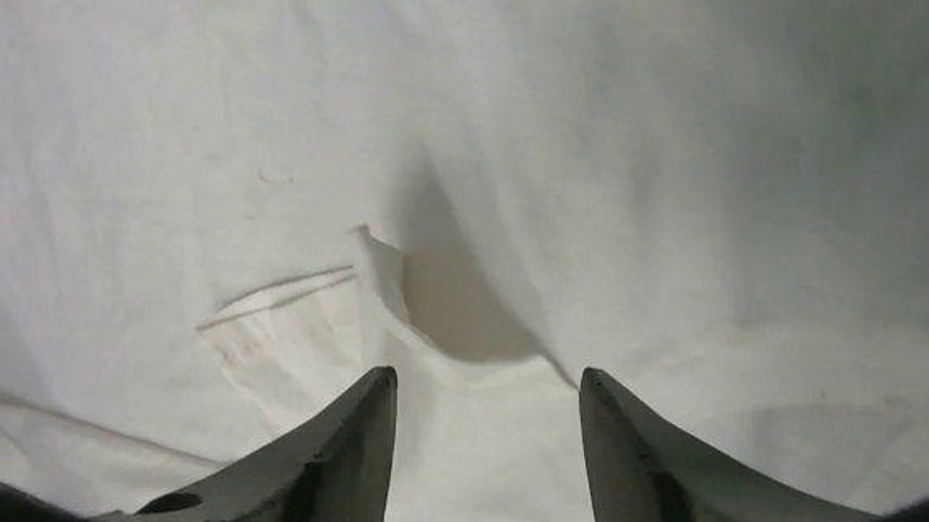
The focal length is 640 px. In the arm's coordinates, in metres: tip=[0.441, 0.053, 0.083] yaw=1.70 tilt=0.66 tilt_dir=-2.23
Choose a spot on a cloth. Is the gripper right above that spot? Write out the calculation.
Cloth: pixel (671, 143)
Where the gripper would land: (592, 279)
Offset right in the image ≈ 0.021 m
Offset up in the image ≈ 0.045 m
Image right, in the arm's axes = (cos(yaw), sin(yaw)) = (cos(1.70), sin(1.70)) = (-0.129, 0.992)
Image up, in the arm's axes = (-sin(yaw), cos(yaw)) = (-0.992, -0.129)
Move = offset right × image right + offset up × image up = 0.021 × (-0.129, 0.992) + 0.045 × (-0.992, -0.129) = (-0.047, 0.015) m
New position = tip + move = (0.441, 0.053) + (-0.047, 0.015) = (0.394, 0.068) m
Length of the move = √((-0.047)² + 0.015²) = 0.049 m
Lined up (within 0.02 m)? 0.049 ≥ 0.02, so no
